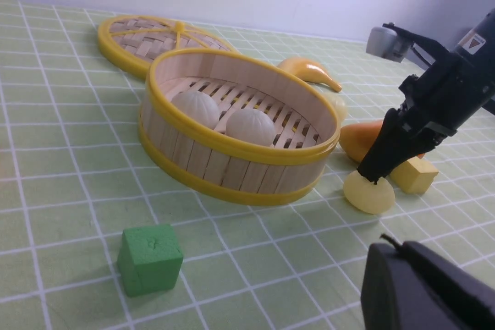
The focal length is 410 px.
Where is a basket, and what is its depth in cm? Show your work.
Position in the image: (246, 173)
Opposite edges: (144, 96), (325, 160)
Apparent size = √((325 - 144)² + (160 - 96)²) = 192 px
Actual size ≈ 19.2 cm
Distance from the camera = focal length · actual size / apparent size = 410 · 19.2 / 192 = 41.0 cm
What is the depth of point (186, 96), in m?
0.41
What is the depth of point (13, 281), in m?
0.27
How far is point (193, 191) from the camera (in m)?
0.40
